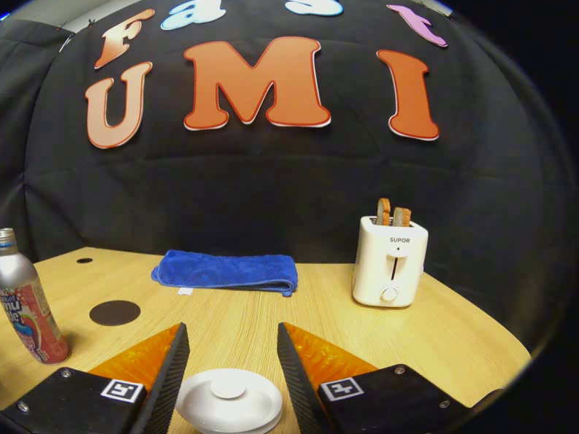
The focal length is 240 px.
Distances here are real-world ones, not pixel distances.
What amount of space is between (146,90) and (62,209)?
59.8cm

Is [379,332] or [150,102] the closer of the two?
[379,332]

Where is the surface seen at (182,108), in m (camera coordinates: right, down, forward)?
(-0.258, -0.332, 0.505)

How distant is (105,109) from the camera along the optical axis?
1.612 ft

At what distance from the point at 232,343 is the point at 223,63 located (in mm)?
707

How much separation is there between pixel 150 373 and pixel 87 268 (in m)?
0.615

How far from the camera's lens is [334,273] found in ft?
1.844

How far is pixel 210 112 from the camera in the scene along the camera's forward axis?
1.668 feet

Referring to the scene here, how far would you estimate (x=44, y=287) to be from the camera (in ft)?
0.936

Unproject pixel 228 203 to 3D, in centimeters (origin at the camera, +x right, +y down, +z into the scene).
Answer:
(-15.3, -3.8, 57.2)

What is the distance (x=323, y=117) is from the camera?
51.5cm

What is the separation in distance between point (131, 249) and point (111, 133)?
43.2 centimetres

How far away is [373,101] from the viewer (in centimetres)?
49.8

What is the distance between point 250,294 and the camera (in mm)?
444

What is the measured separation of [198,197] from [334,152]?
14.27 inches

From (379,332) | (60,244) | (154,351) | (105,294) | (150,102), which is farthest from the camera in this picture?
(60,244)

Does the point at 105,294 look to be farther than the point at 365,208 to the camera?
No

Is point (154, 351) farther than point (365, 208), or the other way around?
point (365, 208)

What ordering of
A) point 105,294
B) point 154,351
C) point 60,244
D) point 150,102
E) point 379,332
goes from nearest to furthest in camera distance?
point 154,351
point 379,332
point 105,294
point 150,102
point 60,244

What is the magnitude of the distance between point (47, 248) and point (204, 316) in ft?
2.847

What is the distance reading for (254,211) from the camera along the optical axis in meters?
0.577

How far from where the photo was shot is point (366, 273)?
39.9cm

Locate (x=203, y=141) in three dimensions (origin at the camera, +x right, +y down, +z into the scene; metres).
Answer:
(-0.205, -0.218, 0.529)
